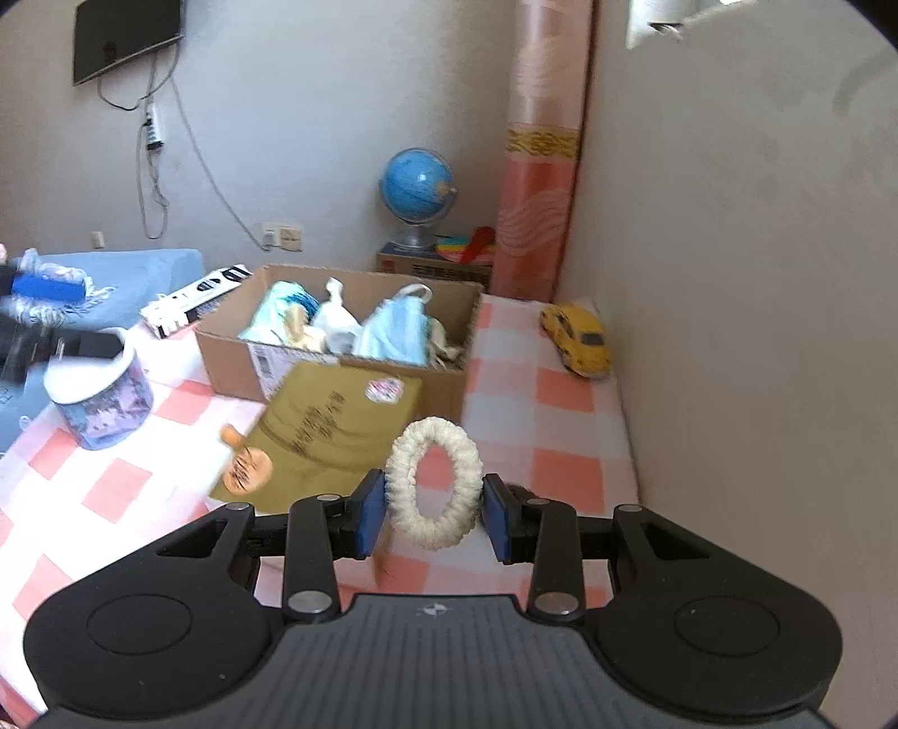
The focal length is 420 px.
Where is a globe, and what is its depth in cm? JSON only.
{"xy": [419, 190], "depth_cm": 102.1}
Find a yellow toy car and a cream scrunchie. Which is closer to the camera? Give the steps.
Yellow toy car: pixel (575, 330), depth ≈ 40.0 cm
Cream scrunchie: pixel (438, 533), depth ≈ 13.5 cm
Compare the depths: 13.5 < 40.0
Closer: cream scrunchie
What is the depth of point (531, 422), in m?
0.343
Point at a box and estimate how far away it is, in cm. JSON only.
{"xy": [241, 368], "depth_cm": 31.6}
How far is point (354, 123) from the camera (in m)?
1.098
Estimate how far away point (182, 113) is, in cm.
109.4
